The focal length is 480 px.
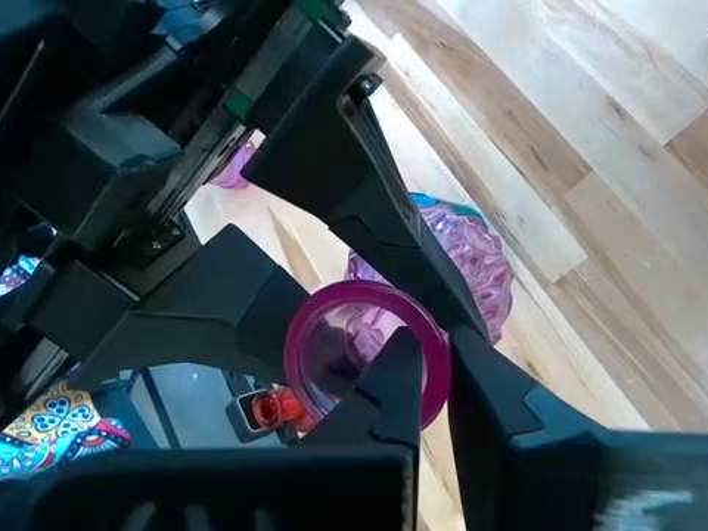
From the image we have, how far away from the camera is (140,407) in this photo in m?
2.188

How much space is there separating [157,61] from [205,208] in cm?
56.7

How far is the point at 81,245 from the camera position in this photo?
0.099 meters

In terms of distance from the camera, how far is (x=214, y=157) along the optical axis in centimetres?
11.4

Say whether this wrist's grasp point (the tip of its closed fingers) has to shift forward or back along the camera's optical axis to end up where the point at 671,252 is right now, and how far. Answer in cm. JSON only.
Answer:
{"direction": "forward", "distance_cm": 21.4}

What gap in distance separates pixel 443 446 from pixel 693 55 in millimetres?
368

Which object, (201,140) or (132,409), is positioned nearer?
(201,140)

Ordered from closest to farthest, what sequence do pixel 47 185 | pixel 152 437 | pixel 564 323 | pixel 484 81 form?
pixel 47 185
pixel 564 323
pixel 484 81
pixel 152 437

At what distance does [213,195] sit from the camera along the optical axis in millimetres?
629

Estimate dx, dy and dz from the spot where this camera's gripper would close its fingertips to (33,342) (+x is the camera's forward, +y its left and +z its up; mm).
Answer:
(12, 95, -1)

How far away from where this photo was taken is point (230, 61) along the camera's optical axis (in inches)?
3.78

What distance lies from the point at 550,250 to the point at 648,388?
12.3cm

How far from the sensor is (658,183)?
1.074 feet

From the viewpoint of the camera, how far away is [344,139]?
91 millimetres

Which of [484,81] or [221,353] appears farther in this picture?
[484,81]

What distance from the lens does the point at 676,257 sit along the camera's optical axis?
32.1 centimetres

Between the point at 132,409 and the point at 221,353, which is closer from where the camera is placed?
the point at 221,353

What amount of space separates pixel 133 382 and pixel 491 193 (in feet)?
7.383

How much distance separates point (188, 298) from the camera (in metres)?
0.113

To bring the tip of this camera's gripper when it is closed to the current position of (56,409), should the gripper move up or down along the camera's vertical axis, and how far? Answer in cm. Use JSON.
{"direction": "down", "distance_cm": 55.1}

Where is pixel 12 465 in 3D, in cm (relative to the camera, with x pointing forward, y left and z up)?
(165.0, 112.8, -66.2)

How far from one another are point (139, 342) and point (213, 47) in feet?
0.212

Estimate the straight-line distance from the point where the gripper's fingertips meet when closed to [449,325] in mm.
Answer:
10

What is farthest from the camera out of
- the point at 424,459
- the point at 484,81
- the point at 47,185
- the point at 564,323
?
the point at 424,459

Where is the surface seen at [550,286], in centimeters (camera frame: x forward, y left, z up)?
(37.3, -15.8, -1.7)

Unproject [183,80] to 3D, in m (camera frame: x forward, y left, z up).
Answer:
(0.097, 0.034, 0.037)

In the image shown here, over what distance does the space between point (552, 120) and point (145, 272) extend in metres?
0.352
